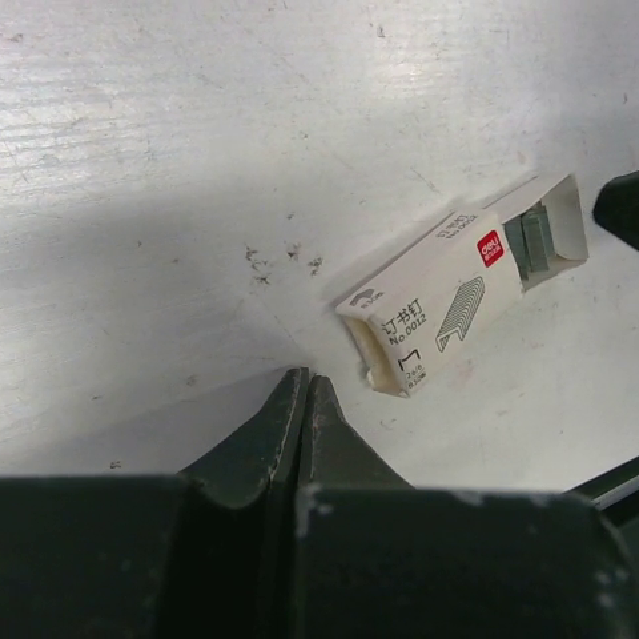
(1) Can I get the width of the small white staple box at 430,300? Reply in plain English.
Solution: A gripper closing on the small white staple box at 430,300 needs an opening of about 0.032 m.
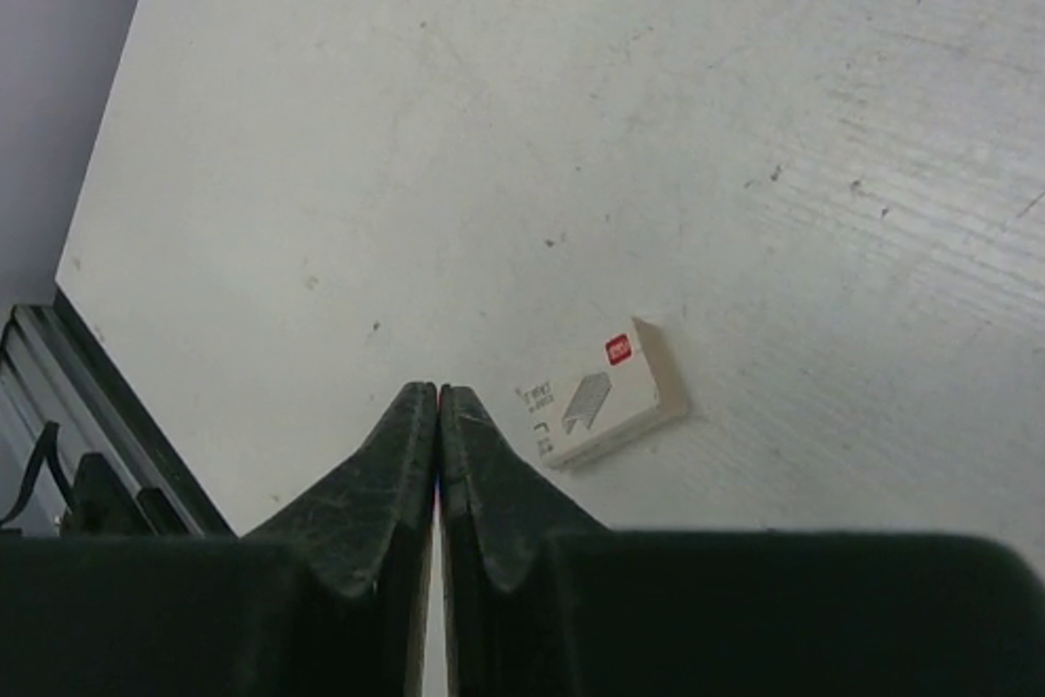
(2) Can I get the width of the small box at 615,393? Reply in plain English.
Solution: A gripper closing on the small box at 615,393 needs an opening of about 0.031 m.
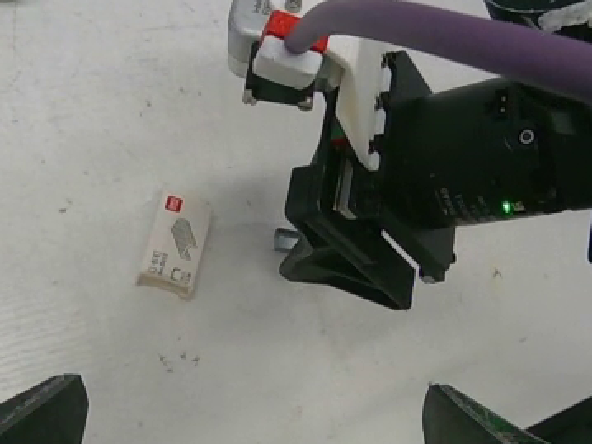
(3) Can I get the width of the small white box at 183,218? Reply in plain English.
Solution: A gripper closing on the small white box at 183,218 needs an opening of about 0.029 m.
